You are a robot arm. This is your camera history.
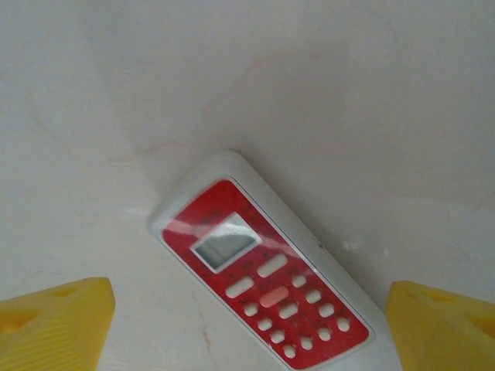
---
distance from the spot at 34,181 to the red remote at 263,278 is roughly 12 cm
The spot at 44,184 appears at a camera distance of 15 cm.
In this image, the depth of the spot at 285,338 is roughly 13 cm.
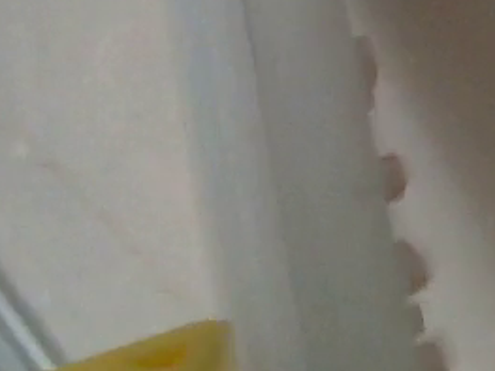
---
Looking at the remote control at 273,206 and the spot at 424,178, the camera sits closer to the remote control at 273,206.
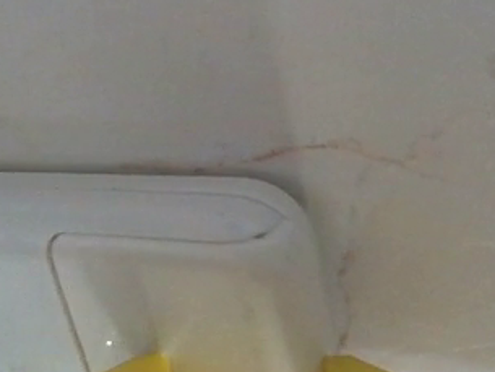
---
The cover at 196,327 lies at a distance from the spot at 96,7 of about 4 cm.
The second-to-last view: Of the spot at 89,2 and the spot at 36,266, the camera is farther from the spot at 36,266.
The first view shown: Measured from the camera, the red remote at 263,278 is 13 cm away.
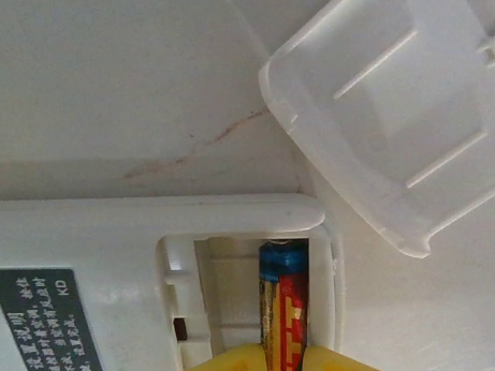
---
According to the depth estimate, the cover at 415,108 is 8 cm from the camera.
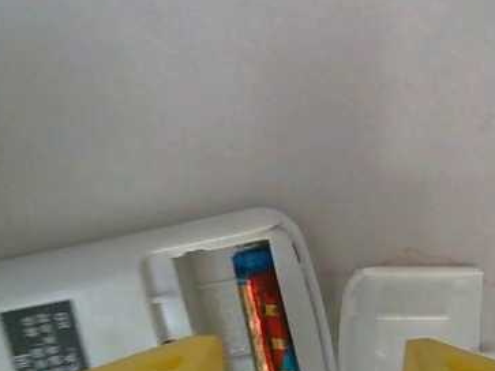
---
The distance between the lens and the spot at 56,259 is 13 cm.
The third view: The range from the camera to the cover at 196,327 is 9 cm.
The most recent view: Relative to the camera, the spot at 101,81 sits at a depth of 13 cm.
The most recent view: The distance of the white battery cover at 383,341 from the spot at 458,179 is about 4 cm.
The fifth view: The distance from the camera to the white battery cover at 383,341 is 13 cm.
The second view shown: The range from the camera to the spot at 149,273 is 19 cm.
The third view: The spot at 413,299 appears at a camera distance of 9 cm.
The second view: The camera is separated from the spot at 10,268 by 25 cm.
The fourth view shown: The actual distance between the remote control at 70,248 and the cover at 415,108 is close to 7 cm.
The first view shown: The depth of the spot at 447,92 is 11 cm.
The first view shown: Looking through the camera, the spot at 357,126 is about 11 cm away.
